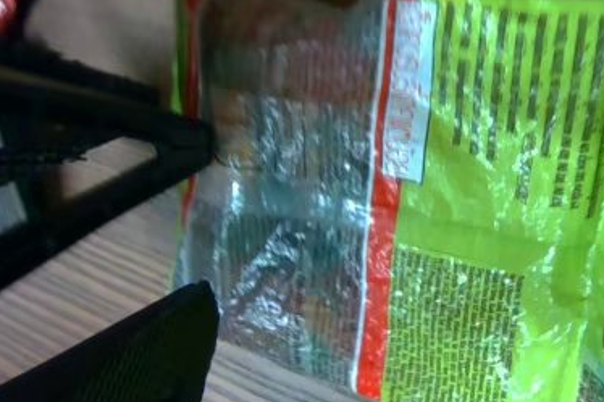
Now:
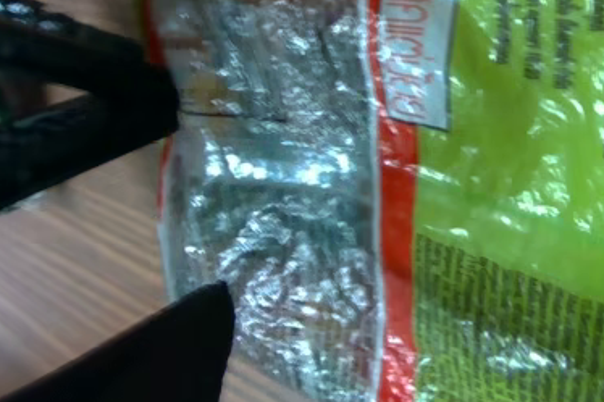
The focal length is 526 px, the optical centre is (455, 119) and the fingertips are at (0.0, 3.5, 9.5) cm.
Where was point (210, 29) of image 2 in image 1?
[260, 114]
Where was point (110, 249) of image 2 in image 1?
[106, 287]
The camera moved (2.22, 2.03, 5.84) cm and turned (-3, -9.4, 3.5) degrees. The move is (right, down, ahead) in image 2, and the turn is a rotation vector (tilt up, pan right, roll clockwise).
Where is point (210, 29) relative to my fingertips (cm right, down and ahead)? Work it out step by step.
Match in image 1: (260, 114)
Lens distortion: small
Without the rotation = (260, 114) rotated by (3, 9.4, -3.5) degrees = (352, 96)
Disparity in x = 352 - 210 = 142 px
Pixels from centre = 352 - 455 = -103 px
Depth = (focal length × move right - pixels from centre × move ahead) / disparity = (526 × 2.22 - (-103) × 5.84) / 142 = (1167.72 - (-601.52)) / 142 = 1769.24 / 142 = 12.5 cm
Right of the camera = (x - centre x) × depth / focal length = (210 - 455) × 12.5 / 526 = -5.8 cm
Down from the camera = (y - centre y) × depth / focal length = (29 - 119) × 12.5 / 526 = -2.1 cm
From the fingertips = (right, down, depth) - fingertips = (-5.8, -2.1, 12.5) - (0.0, 3.5, 9.5) = (-5.8, -5.6, 3.0) cm
Is that point where the fingertips would close? no
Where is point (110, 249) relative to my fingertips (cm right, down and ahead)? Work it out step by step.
Match in image 1: (106, 287)
Lens distortion: small
Without the rotation = (106, 287) rotated by (3, 9.4, -3.5) degrees = (232, 261)
Disparity in x = 232 - 110 = 122 px
Pixels from centre = 232 - 455 = -223 px
Depth = (focal length × move right - pixels from centre × move ahead) / disparity = (526 × 2.22 - (-223) × 5.84) / 122 = (1167.72 - (-1302.32)) / 122 = 2470.04 / 122 = 20.2 cm
Right of the camera ≈ -13.4 cm
Down from the camera ≈ 5.1 cm
From the fingertips = (right, down, depth) - fingertips = (-13.4, 5.1, 20.2) - (0.0, 3.5, 9.5) = (-13.4, 1.6, 10.7) cm
Is that point where the fingertips would close? no
